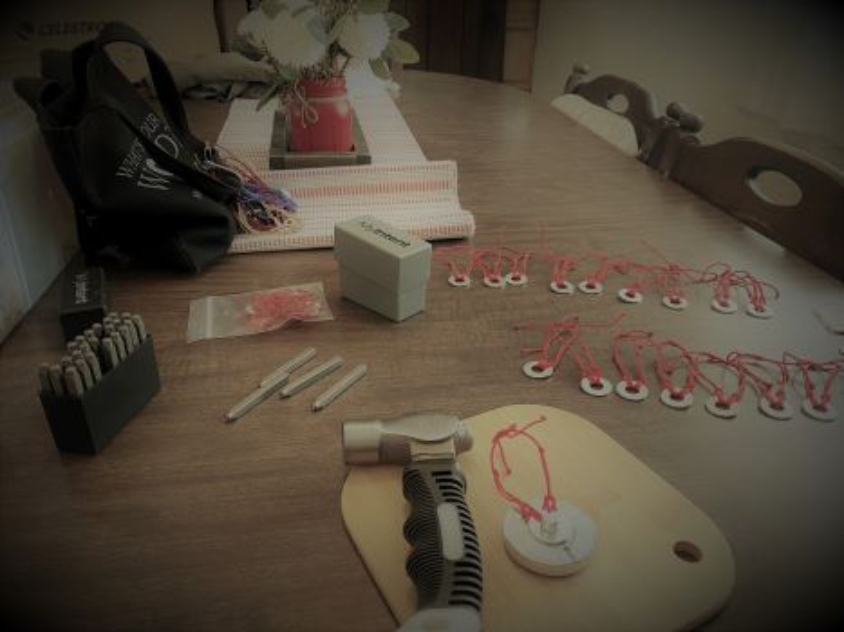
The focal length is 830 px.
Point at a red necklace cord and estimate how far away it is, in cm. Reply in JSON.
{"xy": [508, 470], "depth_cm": 66.6}
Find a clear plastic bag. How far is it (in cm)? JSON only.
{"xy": [255, 311], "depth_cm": 83.2}
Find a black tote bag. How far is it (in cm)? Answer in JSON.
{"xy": [131, 158], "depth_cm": 88.1}
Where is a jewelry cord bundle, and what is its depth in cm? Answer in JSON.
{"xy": [253, 195], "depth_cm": 99.6}
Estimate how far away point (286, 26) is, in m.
0.976
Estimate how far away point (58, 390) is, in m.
0.636
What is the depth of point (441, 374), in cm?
75.7
